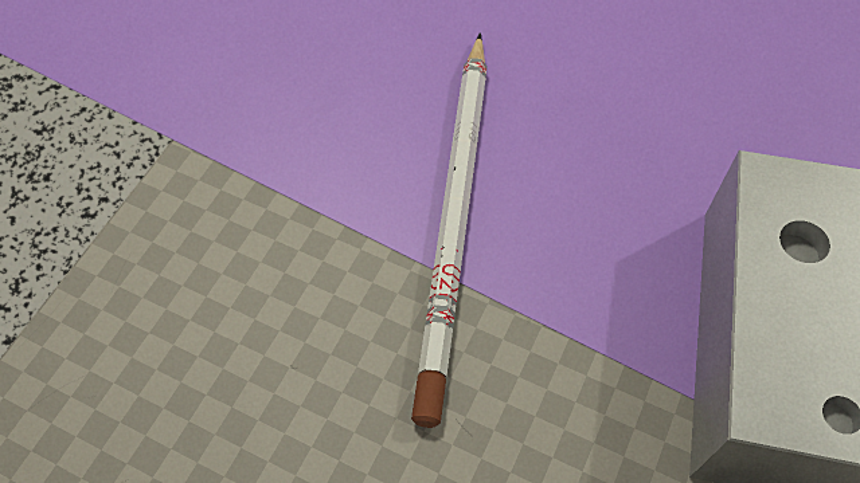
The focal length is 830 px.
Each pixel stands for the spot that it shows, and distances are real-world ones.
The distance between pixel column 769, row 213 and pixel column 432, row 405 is 10.0 cm.
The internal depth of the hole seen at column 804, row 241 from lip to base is 0.7 cm.
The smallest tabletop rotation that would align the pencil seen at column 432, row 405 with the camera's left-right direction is 82°.
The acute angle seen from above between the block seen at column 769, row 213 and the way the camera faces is 14°.
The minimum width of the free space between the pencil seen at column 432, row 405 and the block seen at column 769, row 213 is 6.6 cm.
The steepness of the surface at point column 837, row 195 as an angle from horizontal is 0°.
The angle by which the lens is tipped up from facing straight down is 30°.
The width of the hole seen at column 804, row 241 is 1.2 cm.
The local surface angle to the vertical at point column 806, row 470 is 0°.
